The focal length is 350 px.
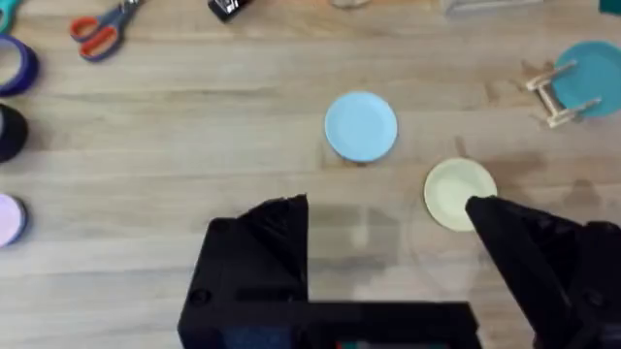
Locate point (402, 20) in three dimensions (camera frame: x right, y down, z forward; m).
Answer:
(0.160, -0.267, 0.598)

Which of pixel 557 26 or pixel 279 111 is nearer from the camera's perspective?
pixel 279 111

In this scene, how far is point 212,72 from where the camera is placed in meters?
0.568

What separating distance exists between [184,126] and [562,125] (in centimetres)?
61.1

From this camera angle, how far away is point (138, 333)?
0.504m

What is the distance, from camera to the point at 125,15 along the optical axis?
56.8cm

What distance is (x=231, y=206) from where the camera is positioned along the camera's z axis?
1.758 feet

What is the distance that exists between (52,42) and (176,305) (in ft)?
1.507

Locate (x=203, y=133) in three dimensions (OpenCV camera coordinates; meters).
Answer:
(-0.163, -0.070, 0.551)

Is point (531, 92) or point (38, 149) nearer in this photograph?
point (38, 149)

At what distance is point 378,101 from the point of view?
56.4cm

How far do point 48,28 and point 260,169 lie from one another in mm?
412

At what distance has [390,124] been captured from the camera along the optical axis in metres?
0.559

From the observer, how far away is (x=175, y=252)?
0.522m

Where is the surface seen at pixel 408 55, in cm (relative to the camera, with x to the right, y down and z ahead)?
(16.9, -20.4, 58.8)

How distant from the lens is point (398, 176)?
0.555 meters

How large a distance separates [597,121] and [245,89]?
0.580 meters

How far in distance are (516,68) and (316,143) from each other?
363 mm

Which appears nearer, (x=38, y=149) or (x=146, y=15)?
(x=38, y=149)

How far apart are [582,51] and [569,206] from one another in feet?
0.789

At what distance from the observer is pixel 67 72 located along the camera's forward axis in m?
0.556
